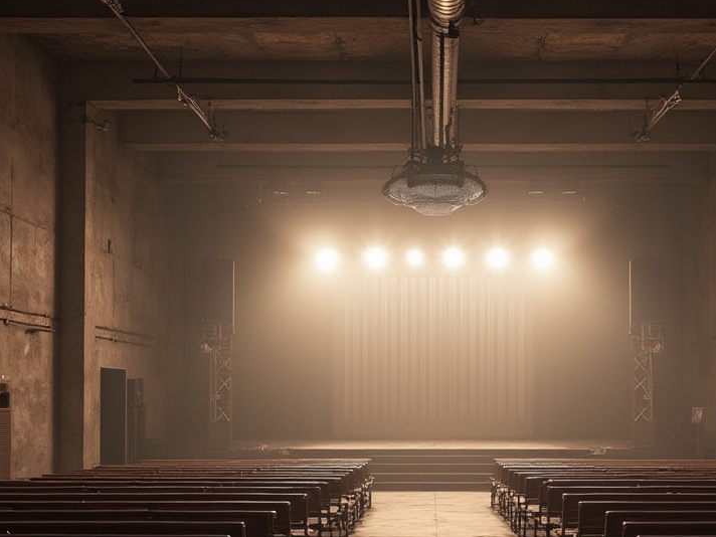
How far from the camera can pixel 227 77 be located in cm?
1542

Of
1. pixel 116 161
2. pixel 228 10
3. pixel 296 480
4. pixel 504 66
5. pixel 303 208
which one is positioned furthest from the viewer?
pixel 303 208

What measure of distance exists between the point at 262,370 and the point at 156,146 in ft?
23.4

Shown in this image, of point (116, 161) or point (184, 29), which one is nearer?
point (184, 29)

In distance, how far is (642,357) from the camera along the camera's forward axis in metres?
22.1

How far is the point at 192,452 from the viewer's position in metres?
21.6

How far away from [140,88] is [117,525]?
1083 cm

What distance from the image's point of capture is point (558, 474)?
10246 mm

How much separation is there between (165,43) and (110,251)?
4344 millimetres

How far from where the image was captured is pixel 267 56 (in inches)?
594

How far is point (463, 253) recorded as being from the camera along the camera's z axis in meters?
23.2

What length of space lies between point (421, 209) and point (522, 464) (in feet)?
11.7

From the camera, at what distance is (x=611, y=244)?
2312cm

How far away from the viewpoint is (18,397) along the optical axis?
14104 millimetres

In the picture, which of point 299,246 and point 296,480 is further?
point 299,246

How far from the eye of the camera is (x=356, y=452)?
62.9ft

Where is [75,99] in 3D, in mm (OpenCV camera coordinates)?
(-4118, -2473, 15735)

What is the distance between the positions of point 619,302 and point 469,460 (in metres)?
6.31

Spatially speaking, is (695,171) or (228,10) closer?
(228,10)

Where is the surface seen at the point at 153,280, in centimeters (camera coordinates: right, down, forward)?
(-402, 24, 2087)

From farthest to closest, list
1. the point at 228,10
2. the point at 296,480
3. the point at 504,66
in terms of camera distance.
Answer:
the point at 504,66
the point at 228,10
the point at 296,480

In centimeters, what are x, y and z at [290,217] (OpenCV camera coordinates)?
(-151, -113, 2368)

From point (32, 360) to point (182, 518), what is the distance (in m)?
9.05
